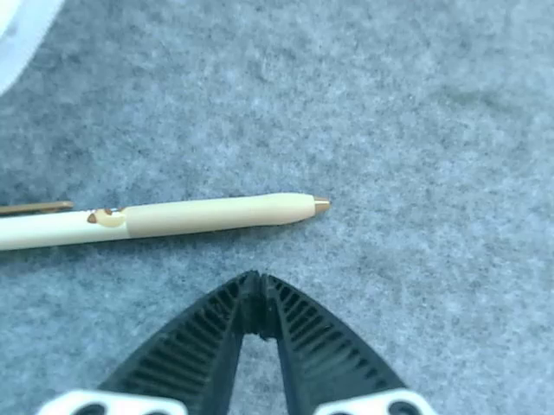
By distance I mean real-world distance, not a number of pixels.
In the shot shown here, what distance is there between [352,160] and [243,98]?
47 millimetres

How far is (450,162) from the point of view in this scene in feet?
0.49

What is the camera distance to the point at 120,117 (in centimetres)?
14.2

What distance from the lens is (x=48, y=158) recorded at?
138mm

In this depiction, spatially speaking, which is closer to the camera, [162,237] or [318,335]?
[318,335]

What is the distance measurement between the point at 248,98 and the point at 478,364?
0.421 ft

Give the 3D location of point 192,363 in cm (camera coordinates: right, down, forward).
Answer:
(-2.1, 3.5, 8.7)

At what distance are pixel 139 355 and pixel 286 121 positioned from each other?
3.73 inches

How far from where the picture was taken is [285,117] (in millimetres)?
148

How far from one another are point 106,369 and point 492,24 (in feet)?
0.65

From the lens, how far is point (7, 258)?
0.13 meters

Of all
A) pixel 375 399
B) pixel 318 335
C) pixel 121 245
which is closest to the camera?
pixel 375 399

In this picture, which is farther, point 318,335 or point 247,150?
point 247,150

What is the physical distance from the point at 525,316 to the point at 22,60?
20.6cm

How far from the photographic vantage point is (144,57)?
146 millimetres

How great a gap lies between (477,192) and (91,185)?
142 millimetres

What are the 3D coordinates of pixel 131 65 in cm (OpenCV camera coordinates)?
(-5.8, -5.3, 14.5)

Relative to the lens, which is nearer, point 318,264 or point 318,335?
point 318,335

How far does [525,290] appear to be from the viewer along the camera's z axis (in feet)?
0.48

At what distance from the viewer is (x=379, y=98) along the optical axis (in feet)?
0.50

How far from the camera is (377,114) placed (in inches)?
5.94

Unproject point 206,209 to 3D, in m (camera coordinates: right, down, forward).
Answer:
(-0.027, 0.001, 0.132)

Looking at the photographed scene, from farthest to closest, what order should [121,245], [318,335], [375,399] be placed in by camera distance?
[121,245]
[318,335]
[375,399]
